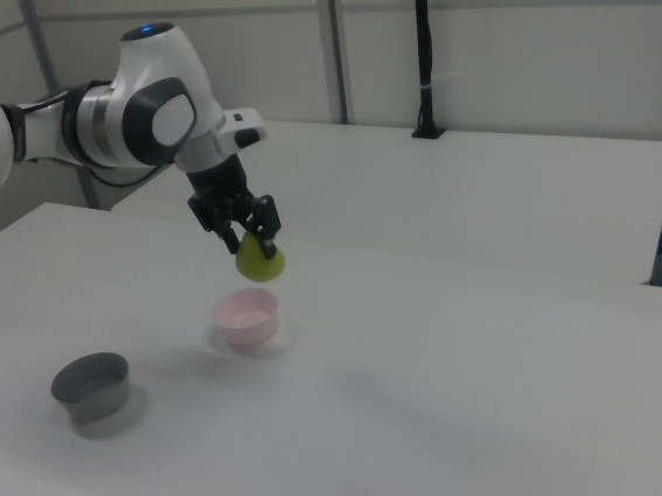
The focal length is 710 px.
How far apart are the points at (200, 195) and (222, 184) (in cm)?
3.9
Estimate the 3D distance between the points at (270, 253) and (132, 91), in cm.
32.6
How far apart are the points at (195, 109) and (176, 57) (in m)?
0.065
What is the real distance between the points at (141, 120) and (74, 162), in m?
0.133
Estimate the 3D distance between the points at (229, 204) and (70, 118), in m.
0.247
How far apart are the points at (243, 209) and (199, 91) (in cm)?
18.1
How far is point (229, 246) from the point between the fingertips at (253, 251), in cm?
3.8
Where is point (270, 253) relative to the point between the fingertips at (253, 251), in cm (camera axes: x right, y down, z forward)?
2.7, 0.5, -2.9
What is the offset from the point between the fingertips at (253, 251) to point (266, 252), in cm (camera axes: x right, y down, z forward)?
2.2, 0.3, -3.4
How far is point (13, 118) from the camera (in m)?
0.781
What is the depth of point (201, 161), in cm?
91.7
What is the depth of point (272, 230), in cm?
100.1
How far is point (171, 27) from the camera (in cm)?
84.2
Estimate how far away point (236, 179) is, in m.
0.961
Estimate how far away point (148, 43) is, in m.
0.819
